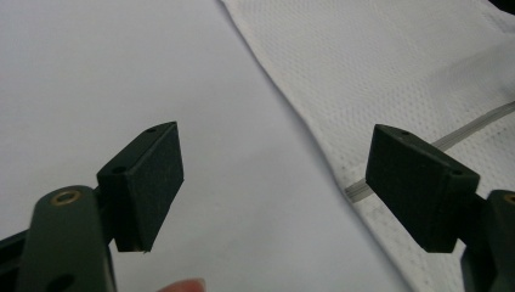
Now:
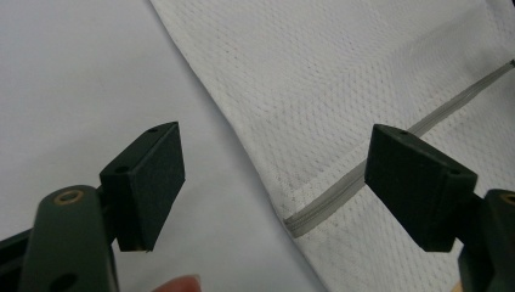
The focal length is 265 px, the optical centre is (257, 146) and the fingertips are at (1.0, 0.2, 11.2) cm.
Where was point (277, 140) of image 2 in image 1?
[337, 134]
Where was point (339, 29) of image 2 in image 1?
[383, 57]
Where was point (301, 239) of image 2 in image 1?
[359, 203]
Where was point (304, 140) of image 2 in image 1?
[358, 136]
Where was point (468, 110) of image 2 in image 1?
[504, 122]
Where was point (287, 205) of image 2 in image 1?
[347, 177]
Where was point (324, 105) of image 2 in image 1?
[373, 112]
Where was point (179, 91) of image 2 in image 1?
[264, 96]
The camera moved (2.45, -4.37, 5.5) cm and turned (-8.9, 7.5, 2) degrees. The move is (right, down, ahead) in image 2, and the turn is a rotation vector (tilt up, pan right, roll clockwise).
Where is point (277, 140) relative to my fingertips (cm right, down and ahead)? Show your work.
Same point in image 1: (337, 134)
Lens distortion: small
Without the rotation = (337, 134) rotated by (8.9, -7.5, -2) degrees = (300, 91)
Shift in y = 91 - 140 = -49 px
Pixels from centre = 91 - 146 = -55 px
Depth = (focal length * move down - pixels from centre * move ahead) / shift = (265 * (-4.37) - (-55) * 5.5) / (-49) = (-1158.05 - (-302.5)) / (-49) = -855.55 / (-49) = 17.5 cm
Right of the camera = (x - centre x) * depth / focal length = (277 - 257) * 17.5 / 265 = 1.3 cm
Down from the camera = (y - centre y) * depth / focal length = (140 - 146) * 17.5 / 265 = -0.4 cm
Offset = (right, down, depth) - fingertips = (1.3, -0.4, 17.5) - (1.0, 0.2, 11.2) = (0.3, -0.6, 6.3) cm
Would the fingertips close on that exact spot? no
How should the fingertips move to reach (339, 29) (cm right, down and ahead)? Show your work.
Same point in image 1: (383, 57)
Lens distortion: small
Without the rotation = (383, 57) rotated by (8.9, -7.5, -2) degrees = (346, 11)
Shift in y = 11 - 29 = -18 px
Pixels from centre = 11 - 146 = -135 px
Depth = (focal length * move down - pixels from centre * move ahead) / shift = (265 * (-4.37) - (-135) * 5.5) / (-18) = (-1158.05 - (-742.5)) / (-18) = -415.55 / (-18) = 23.1 cm
Right of the camera = (x - centre x) * depth / focal length = (339 - 257) * 23.1 / 265 = 7.1 cm
Down from the camera = (y - centre y) * depth / focal length = (29 - 146) * 23.1 / 265 = -10.2 cm
Offset = (right, down, depth) - fingertips = (7.1, -10.2, 23.1) - (1.0, 0.2, 11.2) = (6.1, -10.4, 11.9) cm
Would the fingertips close on that exact spot? no
